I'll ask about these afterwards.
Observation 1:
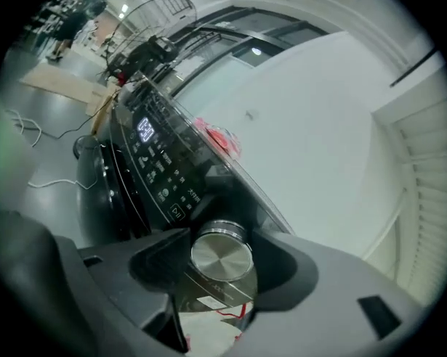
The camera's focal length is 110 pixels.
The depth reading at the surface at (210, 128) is 324 mm.
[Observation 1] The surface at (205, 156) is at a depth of 106 mm.
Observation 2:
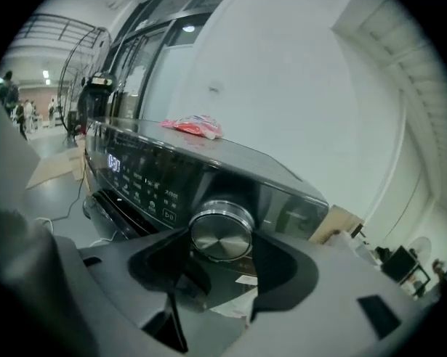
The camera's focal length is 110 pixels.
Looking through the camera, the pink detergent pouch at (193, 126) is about 301 mm away.
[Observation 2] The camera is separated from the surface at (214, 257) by 94 mm.
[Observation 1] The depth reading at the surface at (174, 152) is 109 mm.
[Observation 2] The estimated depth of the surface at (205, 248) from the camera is 92 mm.
